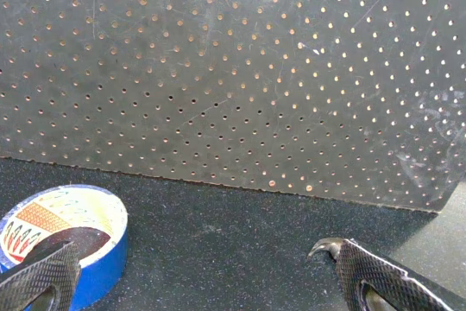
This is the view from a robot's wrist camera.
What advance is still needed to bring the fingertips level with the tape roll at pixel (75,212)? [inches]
4.9 inches
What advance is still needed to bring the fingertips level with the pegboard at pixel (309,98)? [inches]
9.8 inches
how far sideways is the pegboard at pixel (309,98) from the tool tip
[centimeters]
right: 11.1 centimeters
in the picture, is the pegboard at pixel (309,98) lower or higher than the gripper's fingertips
higher
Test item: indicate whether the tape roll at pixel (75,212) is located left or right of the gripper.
left
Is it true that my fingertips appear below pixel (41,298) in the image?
no
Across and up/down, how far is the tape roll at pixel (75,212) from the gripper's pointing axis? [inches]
left: 4.9 inches and down: 3.6 inches
